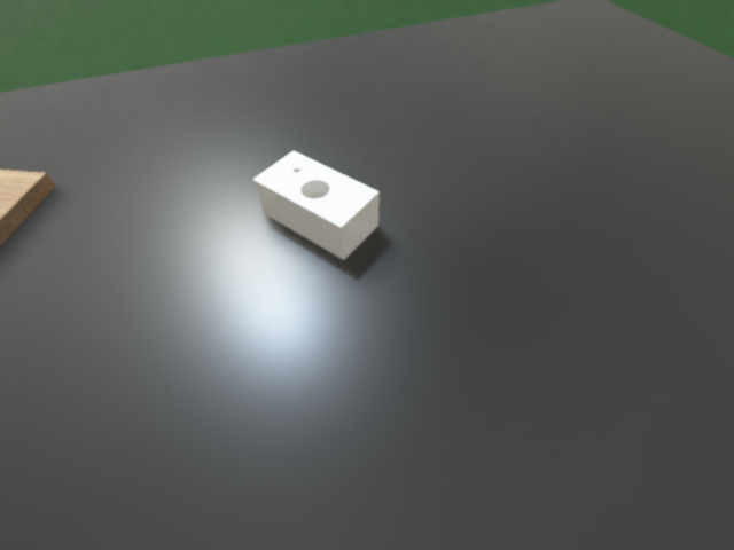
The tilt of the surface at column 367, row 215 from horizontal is 90°.
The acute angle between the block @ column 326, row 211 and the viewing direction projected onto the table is 54°.
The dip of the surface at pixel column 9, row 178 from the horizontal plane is 0°.
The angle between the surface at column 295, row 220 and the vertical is 0°.
